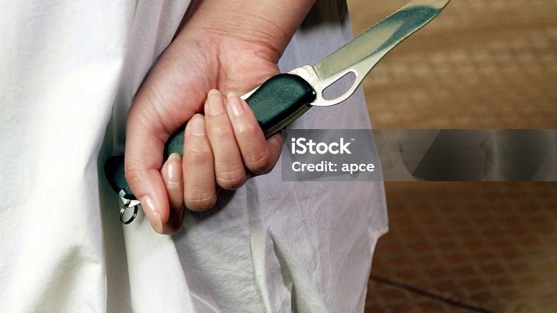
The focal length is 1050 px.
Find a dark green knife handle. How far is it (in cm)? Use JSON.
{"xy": [263, 106], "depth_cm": 51.7}
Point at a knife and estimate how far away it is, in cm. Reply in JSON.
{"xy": [309, 81], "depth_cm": 52.0}
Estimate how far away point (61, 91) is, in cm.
50.1
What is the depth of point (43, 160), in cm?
50.4
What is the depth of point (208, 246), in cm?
57.4
